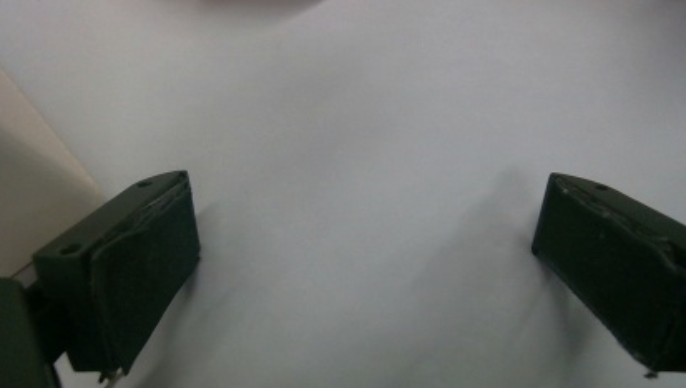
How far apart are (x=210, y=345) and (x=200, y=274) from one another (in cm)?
1.8

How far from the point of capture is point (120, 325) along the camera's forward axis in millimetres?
58

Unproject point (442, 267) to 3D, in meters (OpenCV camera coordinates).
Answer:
(0.027, 0.020, 0.097)

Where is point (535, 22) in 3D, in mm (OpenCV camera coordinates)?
(74, -66, 137)

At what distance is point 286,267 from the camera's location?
0.095 metres

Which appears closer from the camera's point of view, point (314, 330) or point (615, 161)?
point (314, 330)

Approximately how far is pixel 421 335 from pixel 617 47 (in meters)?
0.130

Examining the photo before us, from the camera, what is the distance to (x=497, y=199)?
106 millimetres

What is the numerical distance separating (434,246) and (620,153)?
71 millimetres

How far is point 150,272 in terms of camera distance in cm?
6.7

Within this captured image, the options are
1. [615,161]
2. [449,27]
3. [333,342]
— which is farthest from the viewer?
[449,27]

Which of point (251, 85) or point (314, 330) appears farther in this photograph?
point (251, 85)

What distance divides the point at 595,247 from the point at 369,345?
0.176 feet

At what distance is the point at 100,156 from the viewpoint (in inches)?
4.21

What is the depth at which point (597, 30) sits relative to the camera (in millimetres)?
137

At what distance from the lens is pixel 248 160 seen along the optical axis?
0.108m

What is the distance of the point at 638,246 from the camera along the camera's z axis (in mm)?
61

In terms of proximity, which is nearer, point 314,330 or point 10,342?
point 10,342

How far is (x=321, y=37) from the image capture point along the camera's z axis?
129 millimetres

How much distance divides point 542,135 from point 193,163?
0.109 meters

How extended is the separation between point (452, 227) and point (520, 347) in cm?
3.4

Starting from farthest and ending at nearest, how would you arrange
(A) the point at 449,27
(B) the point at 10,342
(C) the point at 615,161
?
(A) the point at 449,27 → (C) the point at 615,161 → (B) the point at 10,342

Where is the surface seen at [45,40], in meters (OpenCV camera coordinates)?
(-0.103, -0.054, 0.125)
